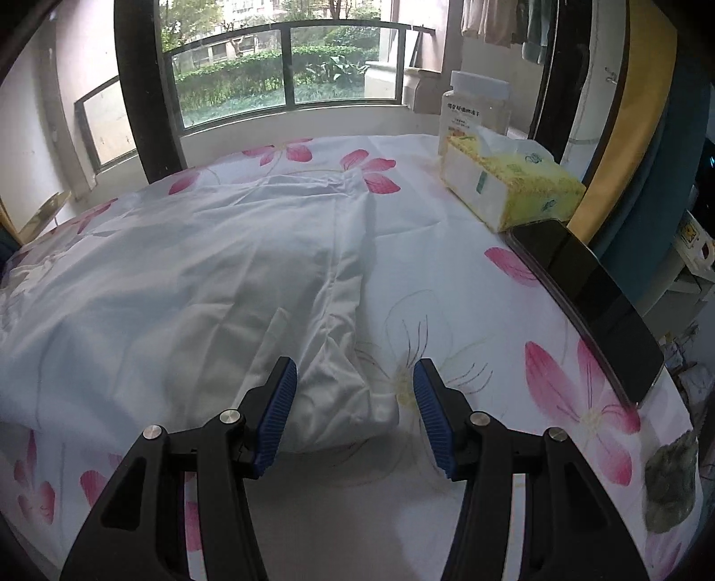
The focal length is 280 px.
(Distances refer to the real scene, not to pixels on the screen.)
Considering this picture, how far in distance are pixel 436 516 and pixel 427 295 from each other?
0.115 m

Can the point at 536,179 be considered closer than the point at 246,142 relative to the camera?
Yes

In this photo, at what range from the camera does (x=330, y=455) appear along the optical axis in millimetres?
102

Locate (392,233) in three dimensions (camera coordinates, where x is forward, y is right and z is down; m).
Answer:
(0.191, 0.025, -0.045)

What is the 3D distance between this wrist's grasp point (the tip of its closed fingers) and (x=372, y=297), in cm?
4.5

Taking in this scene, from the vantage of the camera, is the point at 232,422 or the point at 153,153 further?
the point at 153,153

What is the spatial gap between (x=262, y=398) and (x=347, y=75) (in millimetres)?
1945

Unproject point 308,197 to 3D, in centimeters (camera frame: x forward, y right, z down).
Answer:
(22.4, -4.1, -8.5)

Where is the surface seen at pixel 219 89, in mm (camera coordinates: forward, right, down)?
(1180, -841, -1273)

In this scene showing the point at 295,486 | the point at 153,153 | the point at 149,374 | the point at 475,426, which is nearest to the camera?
the point at 475,426

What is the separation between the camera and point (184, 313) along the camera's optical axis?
0.142 m

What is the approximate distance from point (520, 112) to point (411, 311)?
6.774ft

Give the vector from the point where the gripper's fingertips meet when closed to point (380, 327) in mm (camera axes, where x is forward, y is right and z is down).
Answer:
(13, 11, -21)

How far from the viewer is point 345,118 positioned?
57.73 inches

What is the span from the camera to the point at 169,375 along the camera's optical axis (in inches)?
4.55

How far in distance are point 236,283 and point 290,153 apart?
222mm

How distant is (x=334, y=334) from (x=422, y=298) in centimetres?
5.4

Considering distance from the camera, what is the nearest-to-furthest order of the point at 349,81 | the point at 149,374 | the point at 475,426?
the point at 475,426 < the point at 149,374 < the point at 349,81

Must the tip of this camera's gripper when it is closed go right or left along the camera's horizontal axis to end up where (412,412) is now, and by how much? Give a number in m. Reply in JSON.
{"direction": "right", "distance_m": 0.024}

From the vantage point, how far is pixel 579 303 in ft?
0.453

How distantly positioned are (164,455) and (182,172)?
378 mm

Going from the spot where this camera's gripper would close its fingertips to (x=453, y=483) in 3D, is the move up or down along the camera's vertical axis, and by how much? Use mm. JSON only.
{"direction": "down", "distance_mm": 41}

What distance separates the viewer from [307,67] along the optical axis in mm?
1237

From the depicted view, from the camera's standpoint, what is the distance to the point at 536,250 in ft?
0.554

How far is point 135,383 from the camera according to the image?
116mm

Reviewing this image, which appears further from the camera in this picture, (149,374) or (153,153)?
(153,153)

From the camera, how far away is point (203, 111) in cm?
125.0
